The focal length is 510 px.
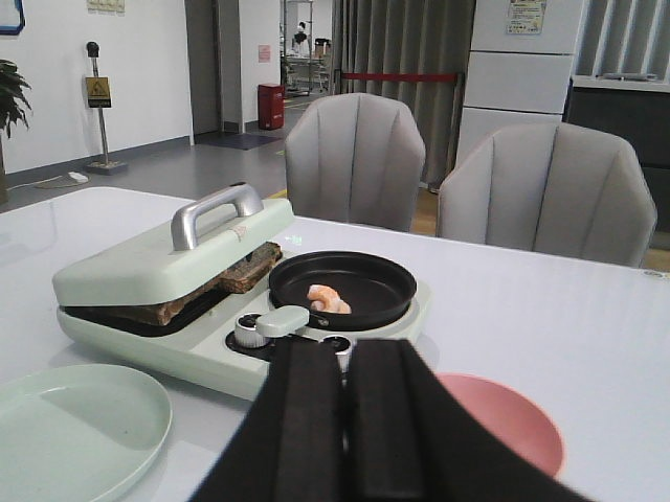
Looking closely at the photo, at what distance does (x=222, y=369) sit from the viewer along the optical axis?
0.451m

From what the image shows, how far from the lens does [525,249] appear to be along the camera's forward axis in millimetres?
1321

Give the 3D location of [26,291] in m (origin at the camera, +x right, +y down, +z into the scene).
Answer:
(-0.404, 0.069, 0.687)

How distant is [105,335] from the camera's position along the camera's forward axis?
50.1cm

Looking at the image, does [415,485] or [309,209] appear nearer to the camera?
[415,485]

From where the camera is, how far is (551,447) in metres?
0.405

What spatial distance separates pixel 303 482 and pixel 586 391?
54.4cm

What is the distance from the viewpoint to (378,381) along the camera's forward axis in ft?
0.305

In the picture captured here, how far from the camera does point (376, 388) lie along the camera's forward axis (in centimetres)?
9.1

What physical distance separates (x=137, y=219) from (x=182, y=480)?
0.665 m

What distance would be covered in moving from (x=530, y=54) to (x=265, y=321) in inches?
116.72

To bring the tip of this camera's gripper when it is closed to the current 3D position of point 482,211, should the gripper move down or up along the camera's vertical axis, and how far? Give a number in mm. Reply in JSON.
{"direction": "up", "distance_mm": 101}

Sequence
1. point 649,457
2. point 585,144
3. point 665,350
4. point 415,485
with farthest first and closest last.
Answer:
point 585,144 > point 665,350 > point 649,457 > point 415,485

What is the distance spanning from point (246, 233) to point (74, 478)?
266mm

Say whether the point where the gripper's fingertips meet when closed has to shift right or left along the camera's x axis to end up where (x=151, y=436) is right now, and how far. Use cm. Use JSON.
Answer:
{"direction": "left", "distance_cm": 15.3}

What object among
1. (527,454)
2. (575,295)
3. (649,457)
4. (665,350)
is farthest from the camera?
(575,295)

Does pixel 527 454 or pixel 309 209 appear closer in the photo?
pixel 527 454

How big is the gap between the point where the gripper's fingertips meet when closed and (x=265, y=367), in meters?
0.340

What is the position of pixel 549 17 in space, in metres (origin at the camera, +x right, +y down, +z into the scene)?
(1.179, -1.207, 2.828)

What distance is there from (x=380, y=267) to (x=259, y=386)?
9.34 inches

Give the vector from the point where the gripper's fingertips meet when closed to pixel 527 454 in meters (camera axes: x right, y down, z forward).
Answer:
(0.154, 0.142, 0.302)

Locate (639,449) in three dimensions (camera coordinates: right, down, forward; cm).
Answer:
(26.9, 18.4, 45.5)

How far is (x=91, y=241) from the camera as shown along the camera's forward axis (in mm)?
863

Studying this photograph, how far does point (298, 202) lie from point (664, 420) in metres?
1.436

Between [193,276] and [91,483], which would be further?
[193,276]

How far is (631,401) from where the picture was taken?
1.699ft

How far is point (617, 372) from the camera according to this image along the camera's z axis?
0.562m
